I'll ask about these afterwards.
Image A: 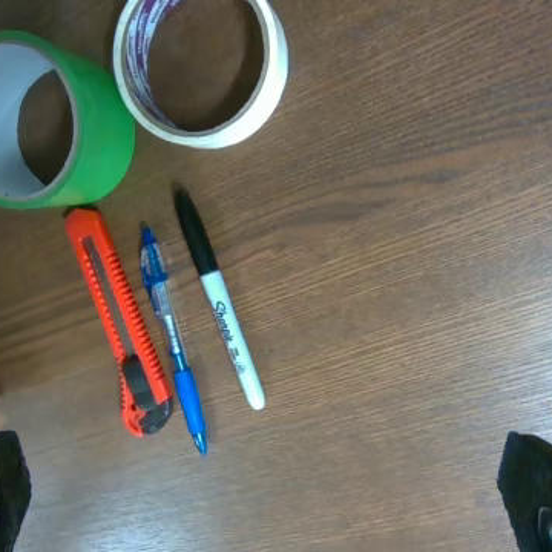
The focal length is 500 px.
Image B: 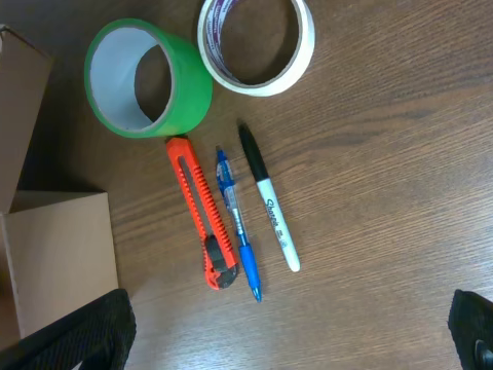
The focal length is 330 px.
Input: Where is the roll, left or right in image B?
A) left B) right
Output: A)
